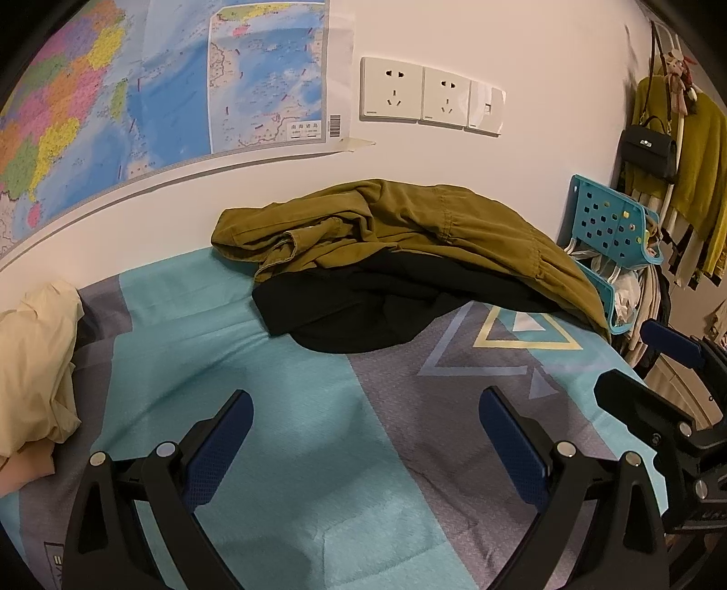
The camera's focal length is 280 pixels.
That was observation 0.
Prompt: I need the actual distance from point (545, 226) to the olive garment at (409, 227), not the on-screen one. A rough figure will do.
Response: approximately 0.51 meters

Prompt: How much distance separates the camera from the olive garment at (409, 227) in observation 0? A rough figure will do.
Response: approximately 0.30 meters

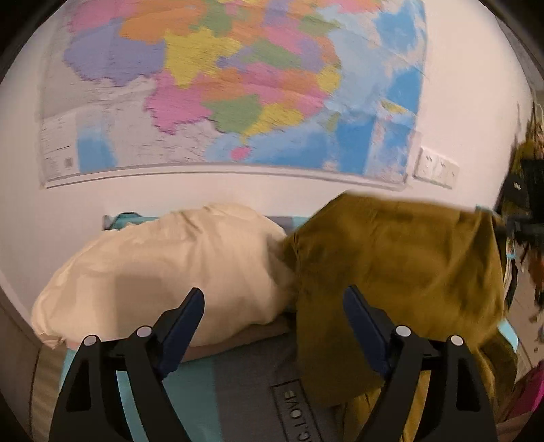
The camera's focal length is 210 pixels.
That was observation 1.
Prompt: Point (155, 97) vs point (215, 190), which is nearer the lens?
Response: point (155, 97)

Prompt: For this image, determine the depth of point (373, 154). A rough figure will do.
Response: approximately 0.41 meters

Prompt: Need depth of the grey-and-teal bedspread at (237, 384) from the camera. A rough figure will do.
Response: approximately 0.18 meters

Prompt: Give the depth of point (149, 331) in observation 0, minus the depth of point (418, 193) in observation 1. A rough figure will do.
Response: -0.23 meters

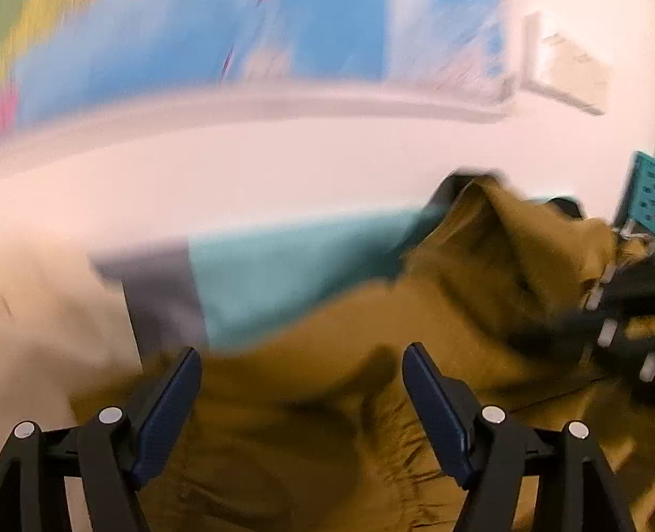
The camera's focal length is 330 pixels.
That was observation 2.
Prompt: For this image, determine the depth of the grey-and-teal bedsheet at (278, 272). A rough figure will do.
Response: approximately 0.22 meters

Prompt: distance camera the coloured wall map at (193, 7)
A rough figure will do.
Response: approximately 0.13 meters

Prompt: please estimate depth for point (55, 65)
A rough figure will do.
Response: approximately 0.11 meters

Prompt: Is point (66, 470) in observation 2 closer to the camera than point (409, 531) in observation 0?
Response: yes

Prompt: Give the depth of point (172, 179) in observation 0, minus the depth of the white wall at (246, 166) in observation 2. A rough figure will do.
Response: 0.05 meters

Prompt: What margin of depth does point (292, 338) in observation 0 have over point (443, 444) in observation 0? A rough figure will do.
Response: approximately 0.08 meters

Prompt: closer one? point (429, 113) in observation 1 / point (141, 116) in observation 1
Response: point (141, 116) in observation 1

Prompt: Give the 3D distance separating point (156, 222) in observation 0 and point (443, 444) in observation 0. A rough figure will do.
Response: approximately 0.41 meters

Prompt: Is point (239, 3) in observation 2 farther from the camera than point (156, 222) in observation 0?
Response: no

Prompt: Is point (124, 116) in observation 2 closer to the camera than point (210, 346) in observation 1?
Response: yes

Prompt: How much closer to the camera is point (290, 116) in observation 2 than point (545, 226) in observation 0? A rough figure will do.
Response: 0.38 meters

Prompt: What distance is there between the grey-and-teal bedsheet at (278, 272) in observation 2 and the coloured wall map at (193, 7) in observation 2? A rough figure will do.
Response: approximately 0.18 meters

